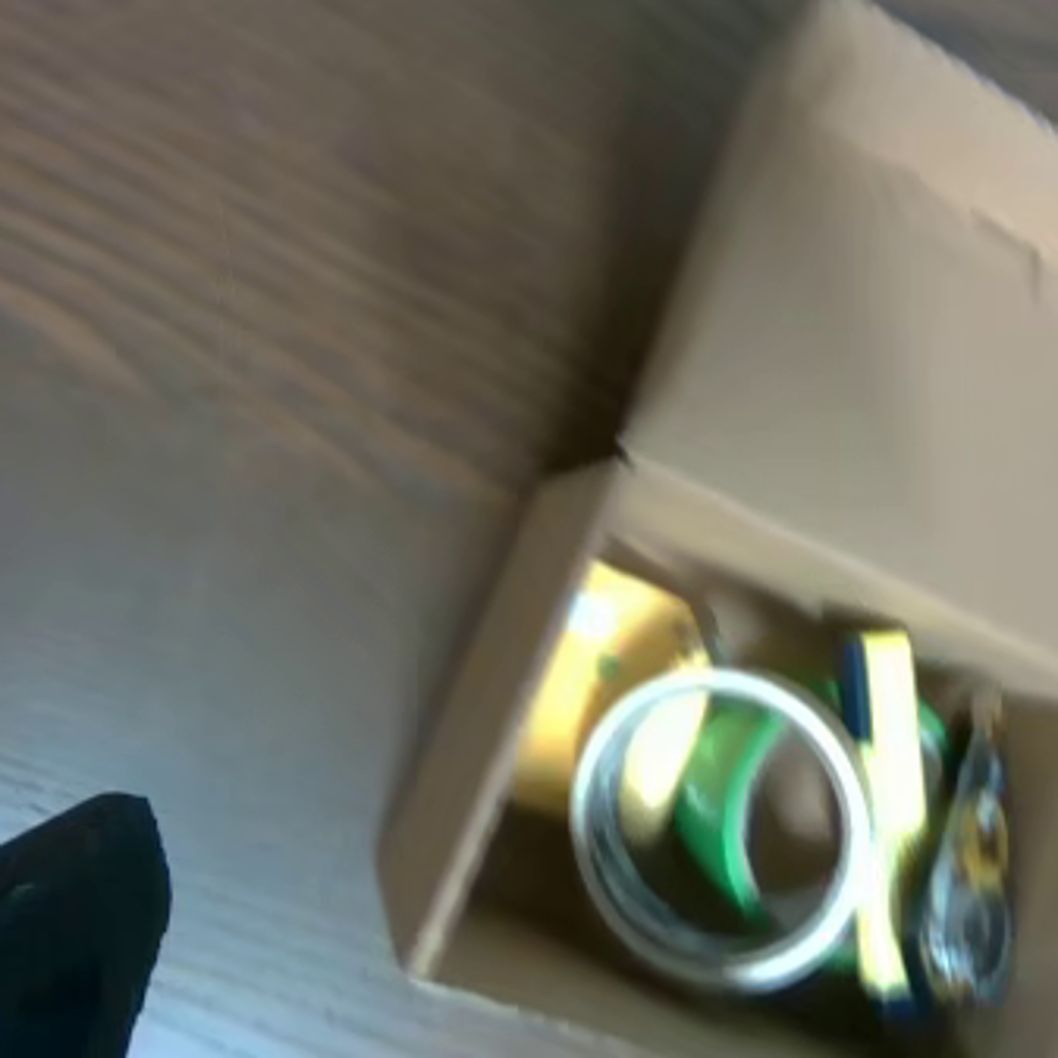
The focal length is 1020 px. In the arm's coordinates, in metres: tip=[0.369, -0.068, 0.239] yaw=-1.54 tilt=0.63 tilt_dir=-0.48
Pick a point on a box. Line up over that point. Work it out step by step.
Box: at (977, 425)
Spot straight below the gripper: (362, 659)
Gap right in the image ≈ 0.162 m
Gap up in the image ≈ 0.072 m
Image right, in the arm's axes = (cos(yaw), sin(yaw)) = (cos(-1.54), sin(-1.54)) = (0.031, -1.000)
Image up, in the arm's axes = (-sin(yaw), cos(yaw)) = (1.000, 0.031)
Move = gap right * image right + gap up * image up = 0.162 * (0.031, -1.000) + 0.072 * (1.000, 0.031) = (0.077, -0.160) m
Target = tip + move = (0.369, -0.068) + (0.077, -0.160) = (0.446, -0.228) m
Length of the move = sqrt(0.077^2 + (-0.160)^2) = 0.178 m
Lined up before the move (within 0.02 m)? 0.178 >= 0.02, so no
